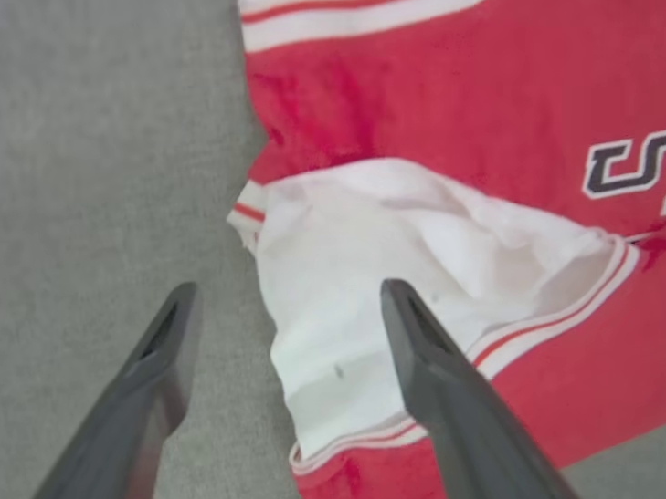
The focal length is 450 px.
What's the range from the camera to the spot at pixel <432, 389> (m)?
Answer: approx. 0.081 metres
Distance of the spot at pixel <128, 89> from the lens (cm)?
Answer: approx. 18.2 centimetres
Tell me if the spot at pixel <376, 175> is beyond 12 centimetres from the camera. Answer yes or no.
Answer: yes
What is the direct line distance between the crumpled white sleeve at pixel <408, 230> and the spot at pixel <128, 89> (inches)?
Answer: approx. 5.2 inches
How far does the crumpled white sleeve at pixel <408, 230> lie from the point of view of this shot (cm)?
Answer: approx. 18.1 centimetres
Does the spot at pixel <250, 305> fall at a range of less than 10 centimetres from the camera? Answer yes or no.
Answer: no
